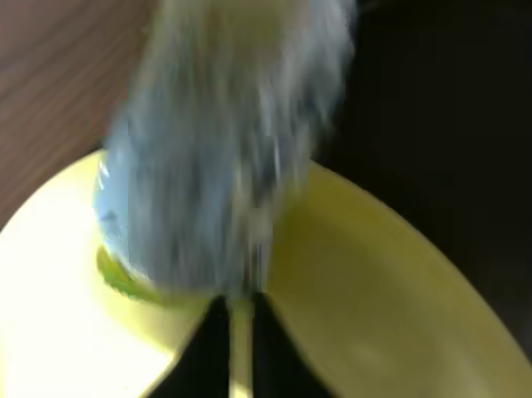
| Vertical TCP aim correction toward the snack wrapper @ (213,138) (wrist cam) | up |
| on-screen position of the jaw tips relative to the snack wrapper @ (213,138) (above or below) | below |
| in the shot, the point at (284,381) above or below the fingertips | below |
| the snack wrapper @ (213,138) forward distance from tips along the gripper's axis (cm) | 2.2 |
